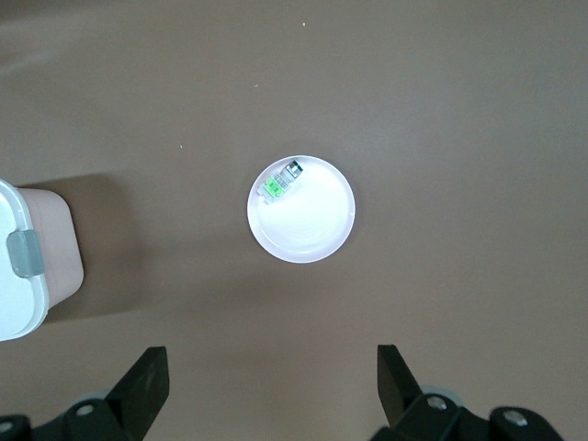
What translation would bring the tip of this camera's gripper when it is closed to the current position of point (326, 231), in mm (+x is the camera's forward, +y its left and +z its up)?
(463, -65, 42)

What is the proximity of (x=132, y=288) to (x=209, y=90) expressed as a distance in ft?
1.259

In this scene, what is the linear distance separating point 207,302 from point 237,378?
0.156 m

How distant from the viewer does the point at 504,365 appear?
649 millimetres

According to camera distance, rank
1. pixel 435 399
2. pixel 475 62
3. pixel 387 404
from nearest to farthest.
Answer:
pixel 435 399, pixel 387 404, pixel 475 62

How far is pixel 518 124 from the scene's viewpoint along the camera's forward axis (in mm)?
600

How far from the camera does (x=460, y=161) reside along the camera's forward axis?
2.001ft

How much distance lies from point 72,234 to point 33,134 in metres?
0.192

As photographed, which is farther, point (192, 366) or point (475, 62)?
point (192, 366)

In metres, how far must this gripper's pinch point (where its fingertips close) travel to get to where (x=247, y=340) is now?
0.525

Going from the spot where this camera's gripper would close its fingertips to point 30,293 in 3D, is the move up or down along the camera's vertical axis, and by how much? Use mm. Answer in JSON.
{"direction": "down", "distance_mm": 41}

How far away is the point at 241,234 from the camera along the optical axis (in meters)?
0.636

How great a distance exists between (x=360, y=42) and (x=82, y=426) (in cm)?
63.5

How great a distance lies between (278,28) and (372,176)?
11.65 inches

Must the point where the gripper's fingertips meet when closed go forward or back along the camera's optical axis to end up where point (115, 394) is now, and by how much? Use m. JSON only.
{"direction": "back", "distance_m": 0.049}

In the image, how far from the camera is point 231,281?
64.6 centimetres

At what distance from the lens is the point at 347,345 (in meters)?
0.653

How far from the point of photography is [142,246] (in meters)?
0.643

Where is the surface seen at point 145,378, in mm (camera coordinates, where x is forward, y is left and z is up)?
(126, 54, -56)

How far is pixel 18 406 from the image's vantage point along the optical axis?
68.5 centimetres

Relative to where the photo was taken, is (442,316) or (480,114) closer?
(480,114)

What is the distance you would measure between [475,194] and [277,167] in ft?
1.136

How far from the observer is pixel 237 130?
61.5 cm

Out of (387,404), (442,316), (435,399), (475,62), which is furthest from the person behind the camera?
(442,316)

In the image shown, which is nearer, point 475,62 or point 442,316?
point 475,62

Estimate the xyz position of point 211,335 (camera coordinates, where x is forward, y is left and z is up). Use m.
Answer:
(0.659, 0.156, -0.212)

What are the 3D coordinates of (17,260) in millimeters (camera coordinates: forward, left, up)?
(488, 385, -54)
